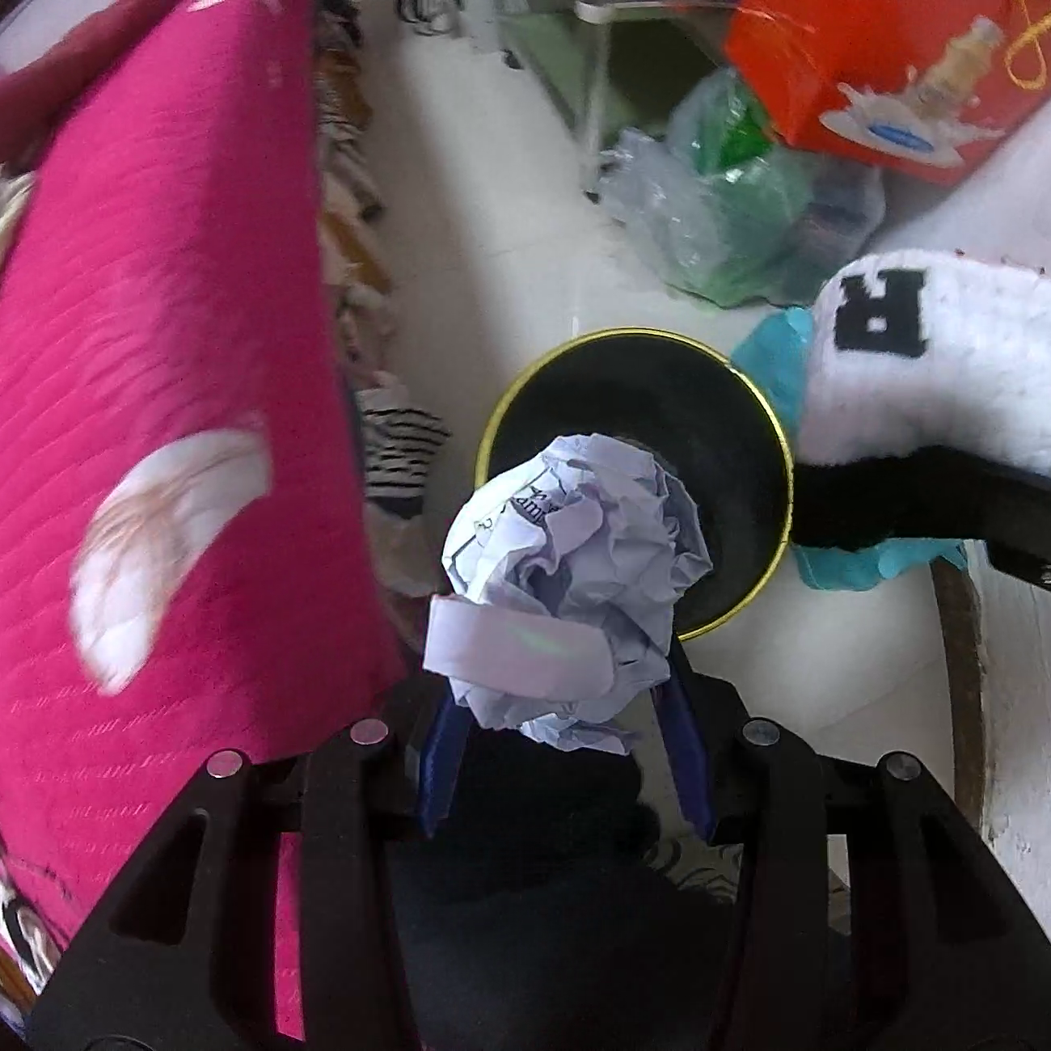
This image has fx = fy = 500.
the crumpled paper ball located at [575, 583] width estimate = 4.9 cm
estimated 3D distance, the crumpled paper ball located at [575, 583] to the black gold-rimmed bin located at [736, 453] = 39.8 cm
